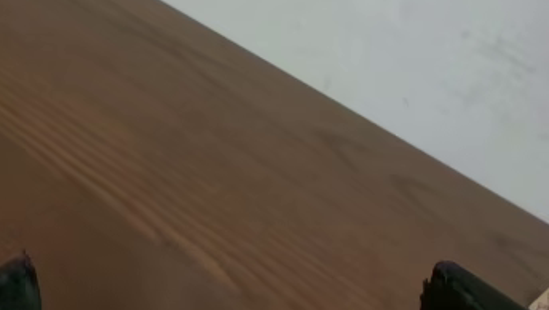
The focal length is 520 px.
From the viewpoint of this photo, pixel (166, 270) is thirty-two centimetres away.
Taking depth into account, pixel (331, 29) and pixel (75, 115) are thirty-three centimetres apart.
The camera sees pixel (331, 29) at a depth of sixty-one centimetres.
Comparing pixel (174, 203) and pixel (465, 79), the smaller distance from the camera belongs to pixel (174, 203).
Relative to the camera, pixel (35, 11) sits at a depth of forty-nine centimetres.
